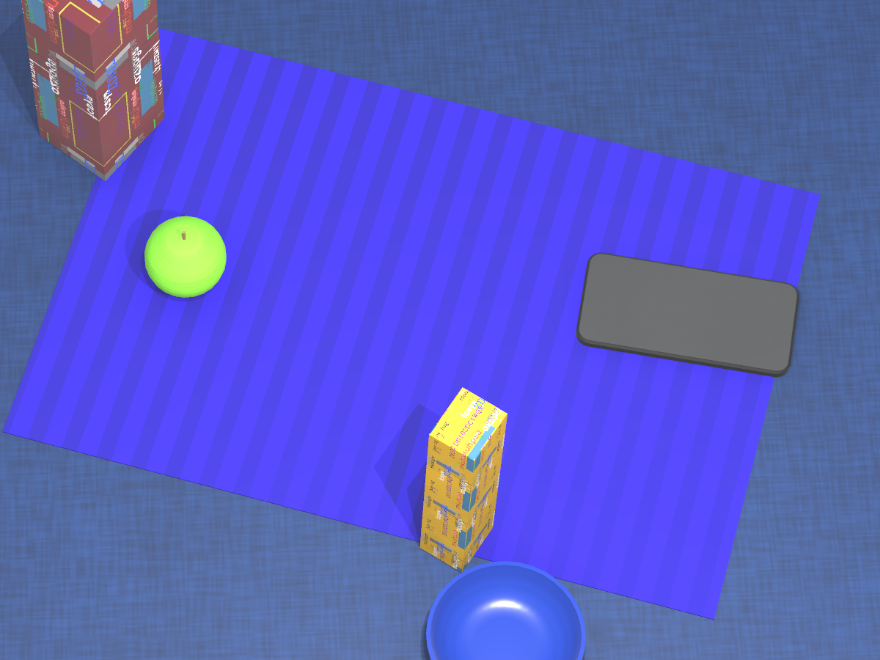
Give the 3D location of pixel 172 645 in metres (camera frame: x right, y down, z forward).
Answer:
(-0.189, 0.223, 2.333)

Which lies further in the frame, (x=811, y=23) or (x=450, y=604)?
(x=811, y=23)

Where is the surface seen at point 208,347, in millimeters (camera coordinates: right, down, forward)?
(-171, 13, 2440)

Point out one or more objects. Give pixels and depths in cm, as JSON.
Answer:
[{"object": "box", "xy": [462, 479], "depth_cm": 223.1}]

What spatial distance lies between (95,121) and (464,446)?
0.421 meters

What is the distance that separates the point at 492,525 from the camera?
7.796ft

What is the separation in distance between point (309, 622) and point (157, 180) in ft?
1.239

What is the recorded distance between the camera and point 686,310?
2460 mm

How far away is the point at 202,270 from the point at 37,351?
0.137 meters

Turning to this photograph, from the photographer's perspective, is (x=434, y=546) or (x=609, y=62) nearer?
(x=434, y=546)

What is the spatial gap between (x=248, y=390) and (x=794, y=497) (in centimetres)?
40.7

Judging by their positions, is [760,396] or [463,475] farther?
[760,396]

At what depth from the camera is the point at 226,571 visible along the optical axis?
7.745 feet

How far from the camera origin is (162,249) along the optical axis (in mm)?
2418

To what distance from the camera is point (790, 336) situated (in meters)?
2.453

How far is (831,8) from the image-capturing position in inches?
102.31

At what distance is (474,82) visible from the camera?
255.5cm

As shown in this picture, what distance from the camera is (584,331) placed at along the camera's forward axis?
2.449 metres
